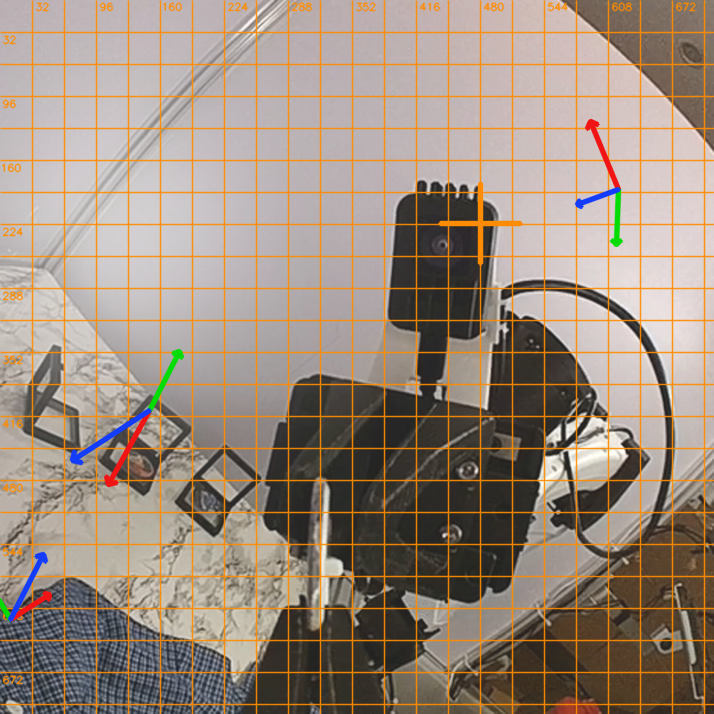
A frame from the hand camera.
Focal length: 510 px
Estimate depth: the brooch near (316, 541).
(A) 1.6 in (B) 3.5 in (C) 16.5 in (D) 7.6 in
(B)

